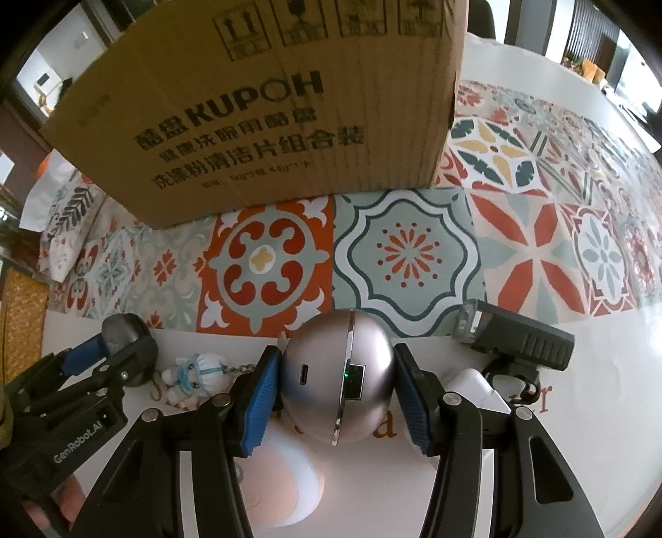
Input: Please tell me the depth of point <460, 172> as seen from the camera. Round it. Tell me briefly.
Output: From the viewpoint of this photo, point <460, 172> is 0.16 meters away.
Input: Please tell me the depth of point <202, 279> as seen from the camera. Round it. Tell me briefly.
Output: From the viewpoint of this photo, point <202, 279> is 0.16 meters away.
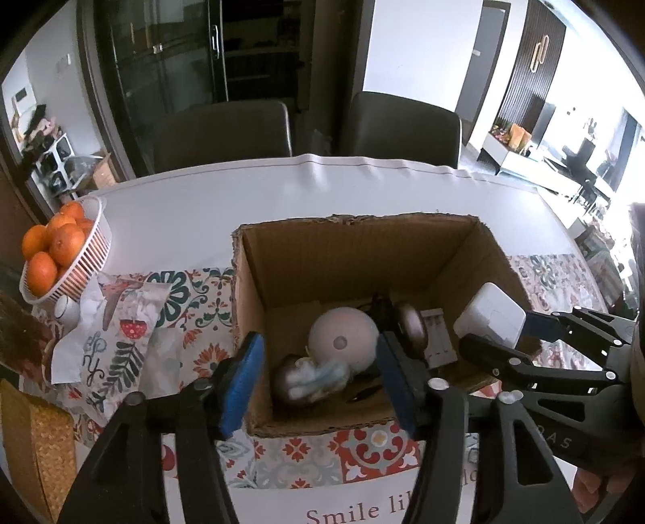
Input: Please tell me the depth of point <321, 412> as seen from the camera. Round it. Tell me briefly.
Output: From the viewpoint of this photo, point <321, 412> is 0.23 meters away.
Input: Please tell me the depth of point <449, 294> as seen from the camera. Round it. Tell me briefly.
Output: From the viewpoint of this photo, point <449, 294> is 0.28 meters away.
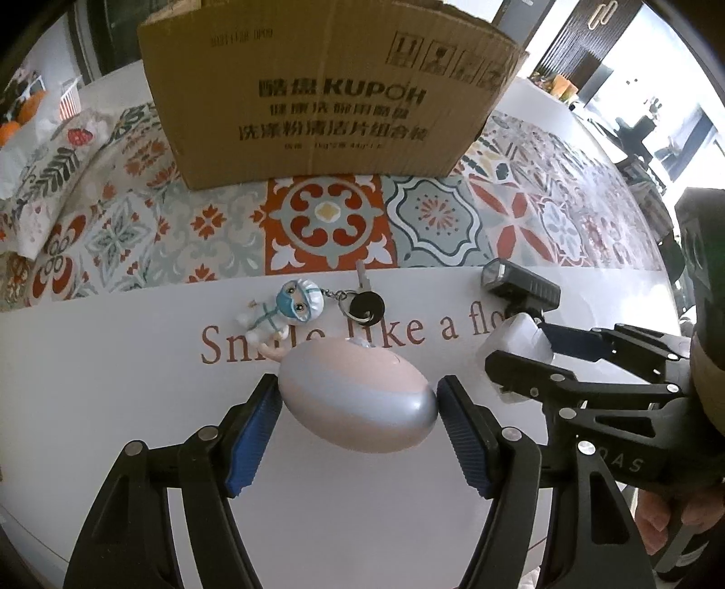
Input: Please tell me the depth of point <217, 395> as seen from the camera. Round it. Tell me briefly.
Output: From the viewpoint of this photo, point <217, 395> is 0.15 meters away.
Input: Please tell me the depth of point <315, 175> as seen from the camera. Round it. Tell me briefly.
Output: From the viewpoint of this photo, point <315, 175> is 0.21 meters away.
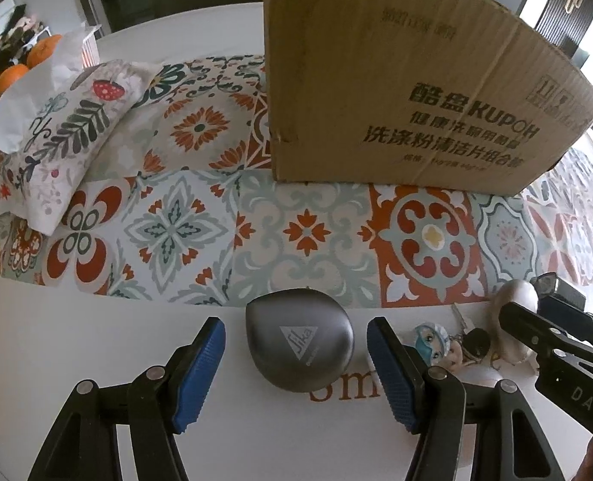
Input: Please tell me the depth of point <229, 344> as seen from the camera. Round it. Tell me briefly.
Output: From the viewpoint of this photo, point <229, 344> is 0.14 meters away.
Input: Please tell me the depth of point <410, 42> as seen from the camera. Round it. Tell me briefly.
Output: From the viewpoint of this photo, point <410, 42> is 0.08 meters away.
